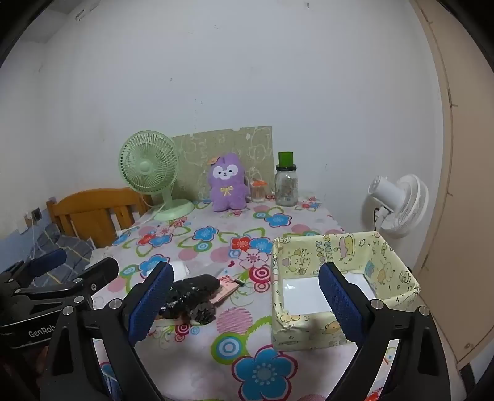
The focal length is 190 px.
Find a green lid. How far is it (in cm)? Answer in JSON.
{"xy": [285, 158], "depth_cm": 61.1}
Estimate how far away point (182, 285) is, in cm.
26.4
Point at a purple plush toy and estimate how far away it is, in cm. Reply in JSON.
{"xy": [228, 192], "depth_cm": 66.1}
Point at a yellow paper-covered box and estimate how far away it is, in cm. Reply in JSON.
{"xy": [366, 254], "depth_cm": 29.8}
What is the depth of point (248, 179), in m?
0.780
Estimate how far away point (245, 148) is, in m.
0.734
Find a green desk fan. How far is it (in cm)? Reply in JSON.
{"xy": [148, 160], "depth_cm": 52.3}
